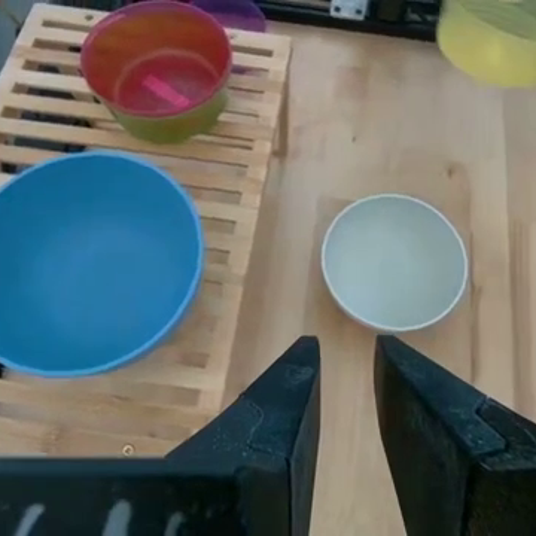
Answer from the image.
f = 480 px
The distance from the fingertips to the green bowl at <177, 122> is 32.6 centimeters.
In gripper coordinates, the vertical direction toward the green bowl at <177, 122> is up.
